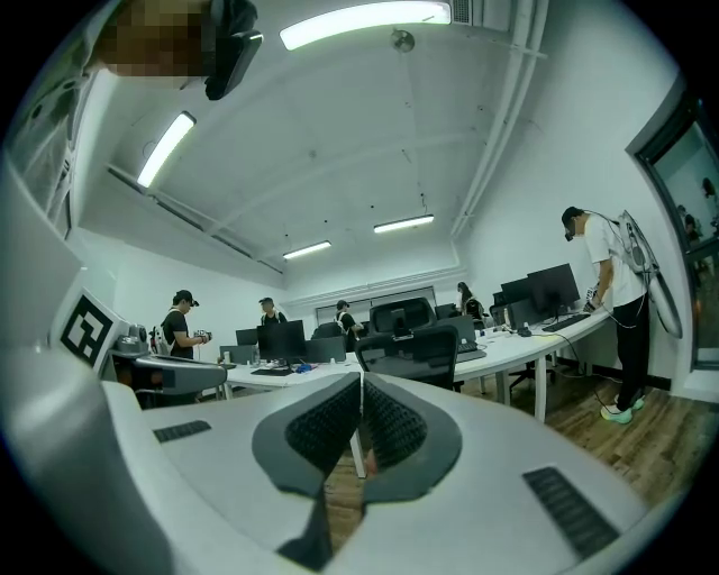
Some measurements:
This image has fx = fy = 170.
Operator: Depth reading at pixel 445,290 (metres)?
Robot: 4.10
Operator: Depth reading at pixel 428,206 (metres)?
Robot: 3.55
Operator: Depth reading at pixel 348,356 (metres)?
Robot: 1.79
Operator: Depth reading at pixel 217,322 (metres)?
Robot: 2.94
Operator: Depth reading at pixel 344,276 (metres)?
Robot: 4.77
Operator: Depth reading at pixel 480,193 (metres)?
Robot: 2.37
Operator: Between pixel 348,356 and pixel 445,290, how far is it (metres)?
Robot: 3.33
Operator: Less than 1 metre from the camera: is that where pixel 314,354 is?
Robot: nope
